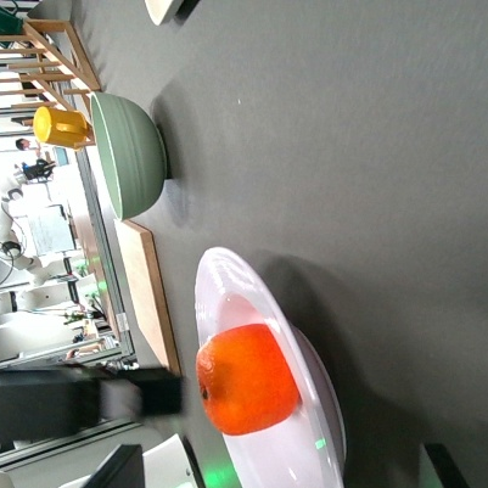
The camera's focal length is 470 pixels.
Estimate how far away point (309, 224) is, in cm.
24.8
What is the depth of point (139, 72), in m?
0.52
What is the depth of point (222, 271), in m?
0.29
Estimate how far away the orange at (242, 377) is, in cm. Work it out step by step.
Actual span ≈ 6.2 cm
Edges: (224, 331), (263, 428)
Span in pixels = √((263 - 224)² + (428 - 331)²) = 105 px
Distance from the camera = focal length × actual span / span in pixels = 470 × 6.2 / 105 = 27.8 cm
